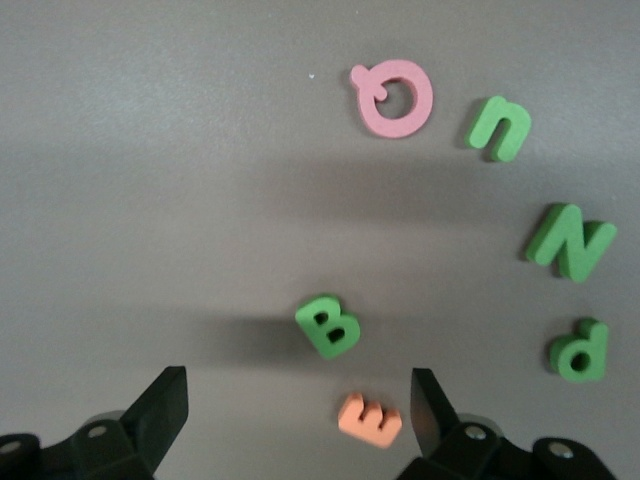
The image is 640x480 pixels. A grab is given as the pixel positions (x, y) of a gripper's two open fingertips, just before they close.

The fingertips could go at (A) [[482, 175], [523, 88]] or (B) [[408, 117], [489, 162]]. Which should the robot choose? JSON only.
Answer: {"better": "A", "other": "finger_hits_object"}

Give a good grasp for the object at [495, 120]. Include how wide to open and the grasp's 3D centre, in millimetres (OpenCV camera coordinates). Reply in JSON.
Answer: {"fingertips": [[451, 107], [537, 151]], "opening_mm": 47, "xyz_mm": [79, -53, 178]}

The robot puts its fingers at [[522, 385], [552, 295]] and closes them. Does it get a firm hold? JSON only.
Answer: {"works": false, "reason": "misses"}

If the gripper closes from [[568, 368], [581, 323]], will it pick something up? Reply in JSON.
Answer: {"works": false, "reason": "too_narrow"}

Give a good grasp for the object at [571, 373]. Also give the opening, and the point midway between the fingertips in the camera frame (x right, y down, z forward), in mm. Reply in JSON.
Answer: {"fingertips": [[530, 349], [618, 345]], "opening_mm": 47, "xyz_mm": [133, 55, 204]}

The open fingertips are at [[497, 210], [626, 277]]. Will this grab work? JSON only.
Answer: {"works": true}

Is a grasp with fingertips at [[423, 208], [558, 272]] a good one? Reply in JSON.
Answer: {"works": false, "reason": "finger_hits_object"}

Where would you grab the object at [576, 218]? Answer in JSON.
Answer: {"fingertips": [[521, 218], [610, 262]]}

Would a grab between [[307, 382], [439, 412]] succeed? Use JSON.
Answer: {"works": false, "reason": "slips"}

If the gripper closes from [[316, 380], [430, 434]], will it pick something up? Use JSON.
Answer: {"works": true}

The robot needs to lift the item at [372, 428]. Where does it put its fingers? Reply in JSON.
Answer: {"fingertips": [[350, 445], [387, 387]]}

